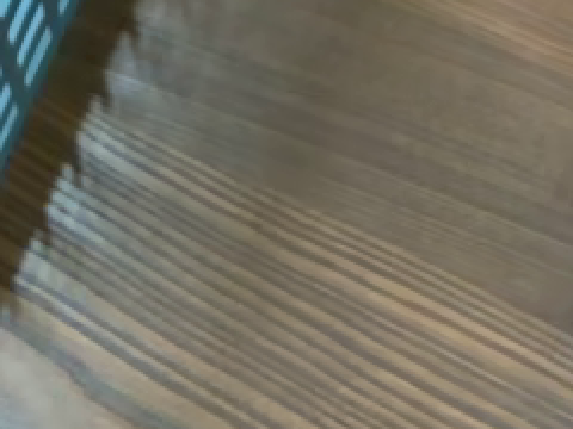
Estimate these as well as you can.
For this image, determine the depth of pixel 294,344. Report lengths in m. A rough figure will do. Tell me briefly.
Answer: Along the camera's viewing axis, pixel 294,344 is 0.36 metres out.
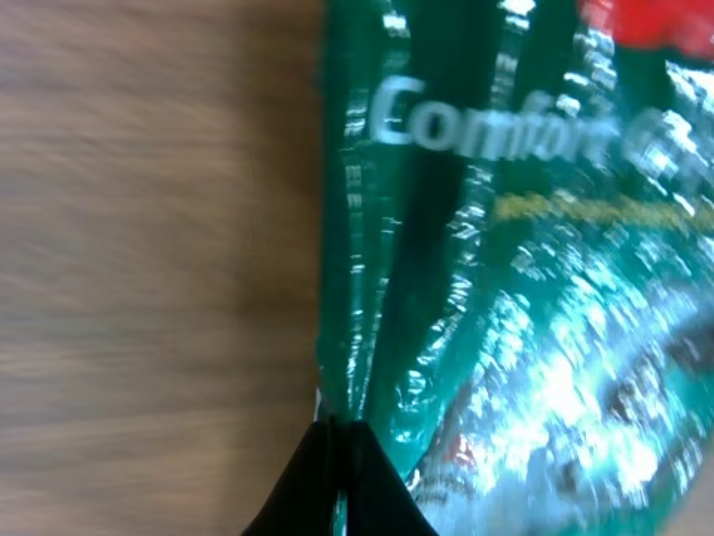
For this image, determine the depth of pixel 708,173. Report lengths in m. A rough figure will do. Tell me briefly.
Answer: Along the camera's viewing axis, pixel 708,173 is 0.11 metres out.
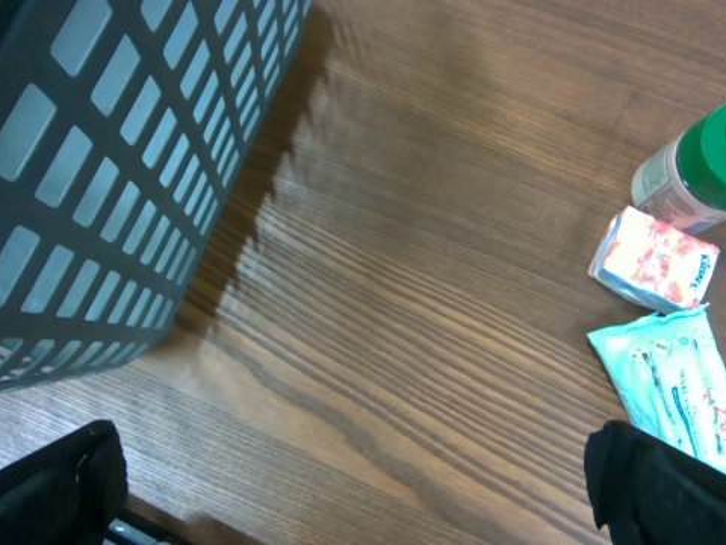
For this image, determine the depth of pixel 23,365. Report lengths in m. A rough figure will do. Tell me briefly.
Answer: Along the camera's viewing axis, pixel 23,365 is 0.18 metres out.
